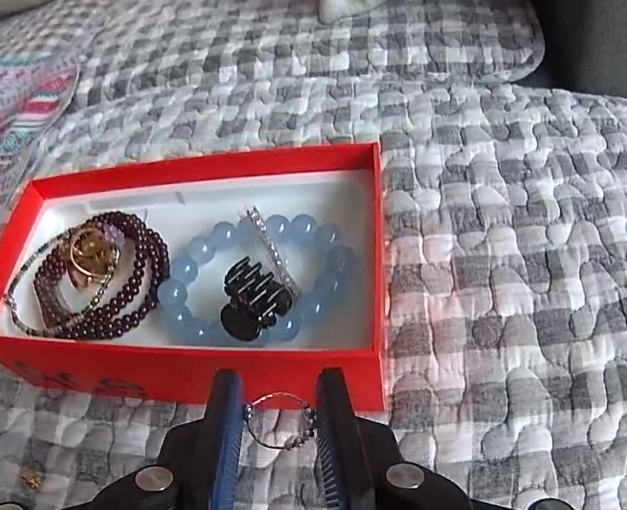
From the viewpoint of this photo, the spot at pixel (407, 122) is 29.1 centimetres away.
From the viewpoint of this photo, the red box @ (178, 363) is 16.4 centimetres away.
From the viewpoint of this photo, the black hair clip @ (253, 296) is 15.7 centimetres away.
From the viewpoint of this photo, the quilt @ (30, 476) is 18.9 centimetres away.
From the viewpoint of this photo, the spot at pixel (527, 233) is 22.8 centimetres away.
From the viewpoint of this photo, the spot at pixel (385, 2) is 41.0 centimetres away.
